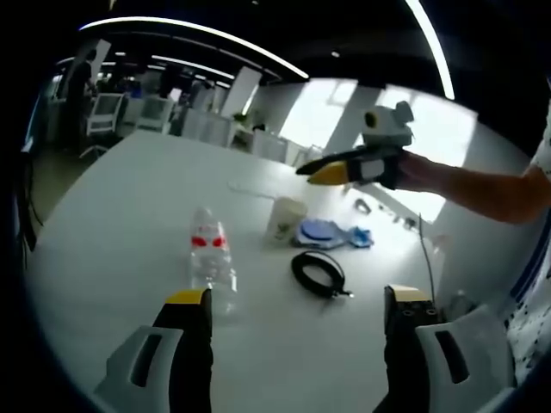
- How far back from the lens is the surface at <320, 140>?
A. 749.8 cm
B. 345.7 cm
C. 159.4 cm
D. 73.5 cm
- B. 345.7 cm
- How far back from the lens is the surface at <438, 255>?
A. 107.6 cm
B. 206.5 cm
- A. 107.6 cm
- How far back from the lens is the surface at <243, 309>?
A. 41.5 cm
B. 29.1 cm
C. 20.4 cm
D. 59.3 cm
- C. 20.4 cm
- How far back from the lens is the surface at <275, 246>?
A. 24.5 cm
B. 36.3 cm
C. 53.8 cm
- B. 36.3 cm
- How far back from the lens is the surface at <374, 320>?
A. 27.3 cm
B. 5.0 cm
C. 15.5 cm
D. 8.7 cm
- A. 27.3 cm
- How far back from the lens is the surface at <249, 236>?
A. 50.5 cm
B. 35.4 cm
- B. 35.4 cm
